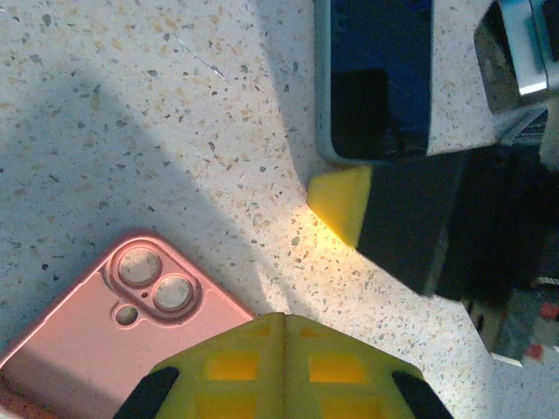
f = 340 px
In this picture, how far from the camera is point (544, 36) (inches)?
4.6 in
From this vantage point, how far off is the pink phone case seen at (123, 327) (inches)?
5.1 in
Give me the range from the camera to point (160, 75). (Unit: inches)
5.3 in
